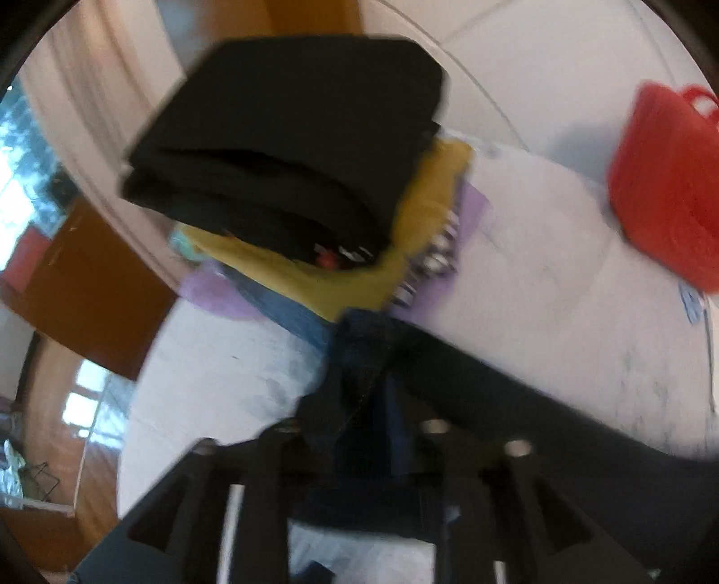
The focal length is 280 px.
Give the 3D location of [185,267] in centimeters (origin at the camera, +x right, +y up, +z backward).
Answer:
(-78.0, 15.9, -107.4)

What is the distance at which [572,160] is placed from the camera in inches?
15.18

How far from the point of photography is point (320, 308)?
186 millimetres

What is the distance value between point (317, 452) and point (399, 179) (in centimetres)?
14.6

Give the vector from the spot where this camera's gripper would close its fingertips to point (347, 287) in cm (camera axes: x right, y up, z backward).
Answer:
(-0.8, 4.5, -5.5)

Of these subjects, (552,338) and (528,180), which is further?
(528,180)

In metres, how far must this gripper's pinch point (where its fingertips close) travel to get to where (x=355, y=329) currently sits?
0.023

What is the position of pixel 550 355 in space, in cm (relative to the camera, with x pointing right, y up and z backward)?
(17.1, -4.7, -20.2)

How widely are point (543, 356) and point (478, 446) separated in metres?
0.184

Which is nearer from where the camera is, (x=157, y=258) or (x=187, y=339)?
(x=187, y=339)

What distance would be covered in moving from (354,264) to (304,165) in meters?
0.082

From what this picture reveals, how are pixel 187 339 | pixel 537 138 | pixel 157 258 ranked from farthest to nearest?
1. pixel 157 258
2. pixel 537 138
3. pixel 187 339

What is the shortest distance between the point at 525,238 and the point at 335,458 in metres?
0.299

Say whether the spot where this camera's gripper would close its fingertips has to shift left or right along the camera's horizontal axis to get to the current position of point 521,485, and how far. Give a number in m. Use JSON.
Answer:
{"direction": "right", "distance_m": 0.042}

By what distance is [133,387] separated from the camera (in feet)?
3.463

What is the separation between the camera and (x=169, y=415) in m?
0.221

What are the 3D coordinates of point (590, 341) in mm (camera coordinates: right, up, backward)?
(226, -37, -200)

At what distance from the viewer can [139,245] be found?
2.830 ft

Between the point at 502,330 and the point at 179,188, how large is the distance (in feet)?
0.922

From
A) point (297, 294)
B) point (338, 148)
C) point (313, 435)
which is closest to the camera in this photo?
point (313, 435)

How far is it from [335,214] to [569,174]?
430 millimetres

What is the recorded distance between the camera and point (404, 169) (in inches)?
5.95

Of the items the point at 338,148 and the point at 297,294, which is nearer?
the point at 338,148

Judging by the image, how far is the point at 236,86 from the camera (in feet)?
0.439

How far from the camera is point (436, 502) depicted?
0.053m

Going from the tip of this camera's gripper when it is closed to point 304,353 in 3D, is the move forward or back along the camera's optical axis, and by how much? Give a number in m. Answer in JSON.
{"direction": "forward", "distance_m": 0.107}

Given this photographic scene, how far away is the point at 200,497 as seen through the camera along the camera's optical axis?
47 millimetres
